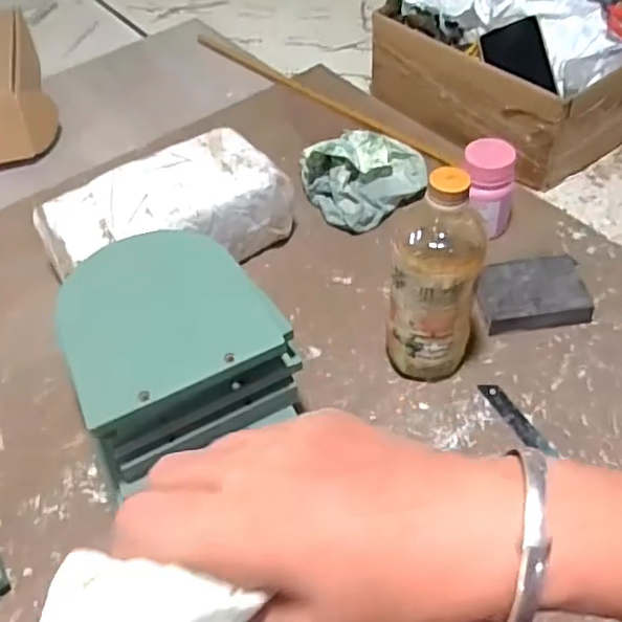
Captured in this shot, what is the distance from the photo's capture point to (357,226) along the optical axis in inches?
28.07

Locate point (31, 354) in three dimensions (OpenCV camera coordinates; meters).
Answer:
(-0.281, 0.044, 0.640)

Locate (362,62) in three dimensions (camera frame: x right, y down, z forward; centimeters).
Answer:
(8.1, -38.9, 99.3)

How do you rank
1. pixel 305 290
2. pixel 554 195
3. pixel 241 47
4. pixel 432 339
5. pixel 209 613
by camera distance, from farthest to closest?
pixel 241 47, pixel 554 195, pixel 305 290, pixel 432 339, pixel 209 613

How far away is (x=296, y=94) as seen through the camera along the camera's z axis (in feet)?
2.994

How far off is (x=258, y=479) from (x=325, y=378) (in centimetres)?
40.1

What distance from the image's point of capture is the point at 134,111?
94.2cm

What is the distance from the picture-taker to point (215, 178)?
25.26 inches

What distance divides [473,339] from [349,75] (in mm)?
540

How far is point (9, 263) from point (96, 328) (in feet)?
1.032

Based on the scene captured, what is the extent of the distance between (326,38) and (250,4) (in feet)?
0.498

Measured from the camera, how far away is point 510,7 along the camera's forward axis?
2.716 ft

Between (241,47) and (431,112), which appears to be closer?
(431,112)

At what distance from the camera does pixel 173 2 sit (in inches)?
47.11

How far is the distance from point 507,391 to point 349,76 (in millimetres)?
599

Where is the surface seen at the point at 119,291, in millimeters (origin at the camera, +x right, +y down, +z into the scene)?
(-146, -15, 485)

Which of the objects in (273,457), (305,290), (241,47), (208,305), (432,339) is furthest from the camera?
(241,47)

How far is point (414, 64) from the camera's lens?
833 millimetres

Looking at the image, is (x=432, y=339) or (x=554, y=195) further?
(x=554, y=195)

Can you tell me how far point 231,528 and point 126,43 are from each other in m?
1.095

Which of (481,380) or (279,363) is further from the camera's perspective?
(481,380)

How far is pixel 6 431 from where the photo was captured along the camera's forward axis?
0.583 meters

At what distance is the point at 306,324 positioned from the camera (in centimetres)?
64.4
